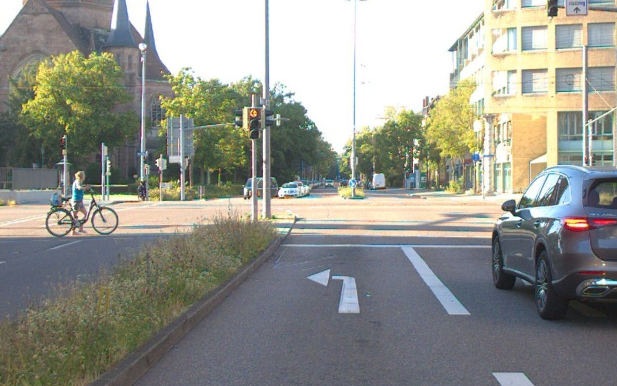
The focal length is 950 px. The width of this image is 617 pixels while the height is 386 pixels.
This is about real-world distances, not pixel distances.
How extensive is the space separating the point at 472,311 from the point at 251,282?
385 centimetres

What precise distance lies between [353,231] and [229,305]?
14.0m

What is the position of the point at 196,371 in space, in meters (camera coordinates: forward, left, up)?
(7.47, 0.87, -1.32)

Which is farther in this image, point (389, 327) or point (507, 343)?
point (389, 327)

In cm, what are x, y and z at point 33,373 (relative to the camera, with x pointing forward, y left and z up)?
(608, 173, -108)

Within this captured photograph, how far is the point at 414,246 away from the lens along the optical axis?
20253 mm

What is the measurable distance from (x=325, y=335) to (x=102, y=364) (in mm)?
2751

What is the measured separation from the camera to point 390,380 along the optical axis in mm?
7132

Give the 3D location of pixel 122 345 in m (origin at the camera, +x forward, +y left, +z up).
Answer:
(7.53, 1.45, -1.13)

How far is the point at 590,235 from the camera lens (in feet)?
31.5

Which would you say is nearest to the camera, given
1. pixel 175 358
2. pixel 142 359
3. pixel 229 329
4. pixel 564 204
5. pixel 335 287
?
pixel 142 359

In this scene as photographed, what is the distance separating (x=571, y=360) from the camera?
793 centimetres

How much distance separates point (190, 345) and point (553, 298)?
13.2ft

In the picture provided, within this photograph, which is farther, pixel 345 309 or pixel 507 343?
pixel 345 309

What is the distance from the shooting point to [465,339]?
8982 mm

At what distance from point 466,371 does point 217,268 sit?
6083 millimetres

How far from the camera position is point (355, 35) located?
71.9 meters

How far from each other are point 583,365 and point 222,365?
2.96m

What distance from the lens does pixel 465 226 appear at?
1055 inches

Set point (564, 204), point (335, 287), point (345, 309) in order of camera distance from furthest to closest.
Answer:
point (335, 287) > point (345, 309) > point (564, 204)

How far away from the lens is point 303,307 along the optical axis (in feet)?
36.0

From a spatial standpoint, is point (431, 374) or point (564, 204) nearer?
point (431, 374)

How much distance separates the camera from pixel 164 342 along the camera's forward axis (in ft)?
26.5
